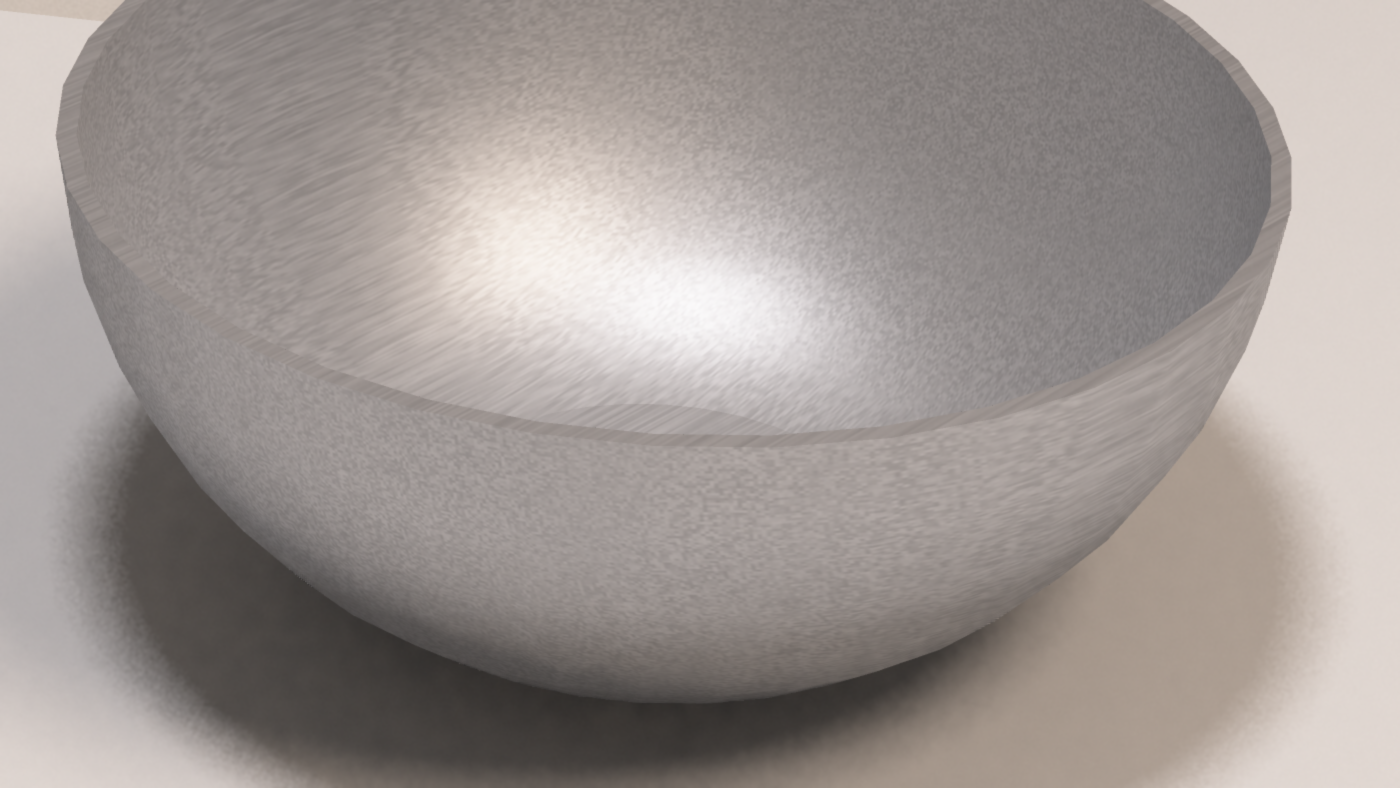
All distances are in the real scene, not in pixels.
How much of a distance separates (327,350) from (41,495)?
0.051m

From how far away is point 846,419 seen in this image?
709 millimetres

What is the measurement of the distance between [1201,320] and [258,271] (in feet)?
0.548

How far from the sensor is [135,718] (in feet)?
2.097

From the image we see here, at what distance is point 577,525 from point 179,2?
0.472 ft

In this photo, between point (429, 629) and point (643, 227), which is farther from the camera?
point (643, 227)

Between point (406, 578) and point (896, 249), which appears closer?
point (406, 578)

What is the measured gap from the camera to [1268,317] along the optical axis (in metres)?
0.757

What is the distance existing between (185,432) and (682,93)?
0.491 ft

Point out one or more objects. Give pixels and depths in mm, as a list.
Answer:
- bowl [673,302]: 726 mm

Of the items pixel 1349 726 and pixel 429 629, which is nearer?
pixel 429 629

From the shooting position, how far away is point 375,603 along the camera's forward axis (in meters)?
0.611

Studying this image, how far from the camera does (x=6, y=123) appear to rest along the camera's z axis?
2.605 feet

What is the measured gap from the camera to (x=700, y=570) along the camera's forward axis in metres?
0.584

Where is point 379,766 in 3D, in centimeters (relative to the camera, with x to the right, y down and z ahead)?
(-4.6, 5.4, 63.2)

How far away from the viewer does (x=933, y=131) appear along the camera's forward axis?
721 mm

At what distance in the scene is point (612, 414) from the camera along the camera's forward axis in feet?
2.332

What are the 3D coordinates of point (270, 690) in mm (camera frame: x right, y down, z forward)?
(-64, 44, 647)
